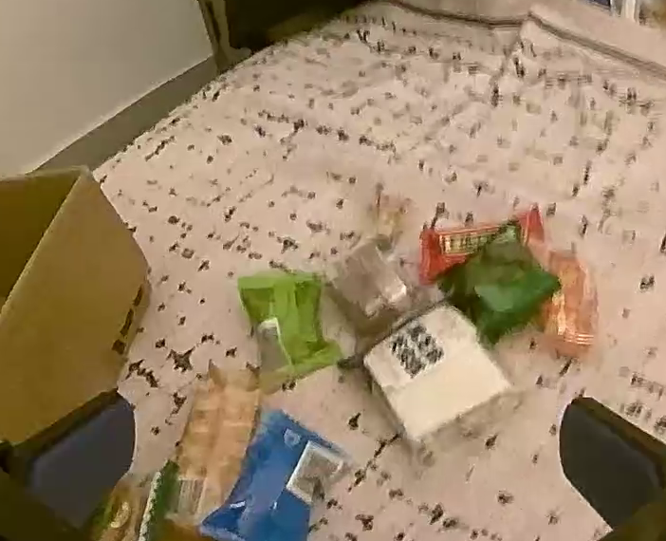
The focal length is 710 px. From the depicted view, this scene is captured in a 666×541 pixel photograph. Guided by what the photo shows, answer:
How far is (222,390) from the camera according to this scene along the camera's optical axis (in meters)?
0.332

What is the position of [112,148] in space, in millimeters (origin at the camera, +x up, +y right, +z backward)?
(279, -512, -1572)

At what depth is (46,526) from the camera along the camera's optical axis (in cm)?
6.9

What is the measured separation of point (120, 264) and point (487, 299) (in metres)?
0.200

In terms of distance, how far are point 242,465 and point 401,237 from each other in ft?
0.566

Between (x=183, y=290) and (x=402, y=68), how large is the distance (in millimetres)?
260

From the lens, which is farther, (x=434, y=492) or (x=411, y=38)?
(x=411, y=38)

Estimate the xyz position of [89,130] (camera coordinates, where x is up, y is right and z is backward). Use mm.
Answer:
(316, -560, -1539)

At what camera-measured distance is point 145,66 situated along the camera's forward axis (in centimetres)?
158.9

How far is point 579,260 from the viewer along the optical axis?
0.351 m

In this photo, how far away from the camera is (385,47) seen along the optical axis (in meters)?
0.582

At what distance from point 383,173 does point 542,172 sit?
0.100 m

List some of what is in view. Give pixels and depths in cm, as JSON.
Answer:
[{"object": "blue packet", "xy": [269, 488], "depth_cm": 28.3}, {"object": "cardboard box", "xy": [45, 309], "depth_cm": 32.2}]

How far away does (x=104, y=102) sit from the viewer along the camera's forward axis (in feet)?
5.070

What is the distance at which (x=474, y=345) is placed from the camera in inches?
12.52

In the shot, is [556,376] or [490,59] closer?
[556,376]

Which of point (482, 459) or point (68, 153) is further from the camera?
point (68, 153)

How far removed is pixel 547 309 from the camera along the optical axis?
32.5 centimetres
